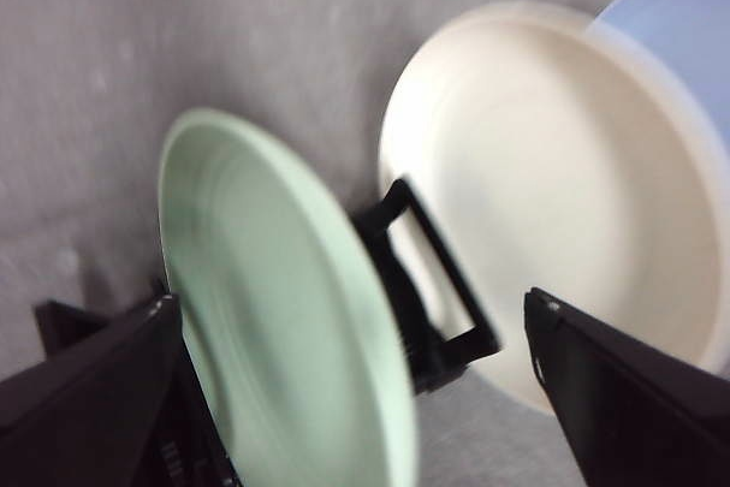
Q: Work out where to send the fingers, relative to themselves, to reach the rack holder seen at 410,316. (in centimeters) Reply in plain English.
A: 3.5 centimeters to the right, 11.2 centimeters down and 17.2 centimeters forward in the gripper frame.
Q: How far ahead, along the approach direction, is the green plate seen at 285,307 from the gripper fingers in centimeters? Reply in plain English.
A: 9.3 centimeters more.
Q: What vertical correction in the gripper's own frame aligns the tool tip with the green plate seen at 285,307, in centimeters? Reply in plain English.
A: For the arm to point straight at the green plate seen at 285,307, its up/down shift in the tool frame is 5.7 centimeters down.
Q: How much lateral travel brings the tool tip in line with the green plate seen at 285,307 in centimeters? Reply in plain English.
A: 3.0 centimeters to the left or so.
